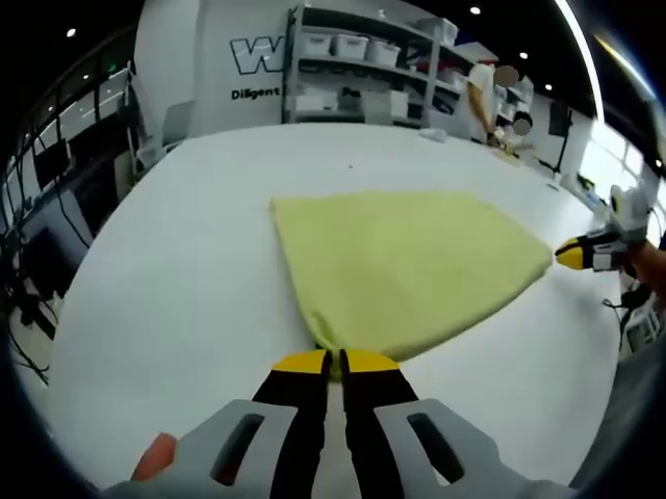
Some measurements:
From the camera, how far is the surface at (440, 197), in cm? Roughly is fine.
~33 cm
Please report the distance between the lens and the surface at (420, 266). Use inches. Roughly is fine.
~8 in
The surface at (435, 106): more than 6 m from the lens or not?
No
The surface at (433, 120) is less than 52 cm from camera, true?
No
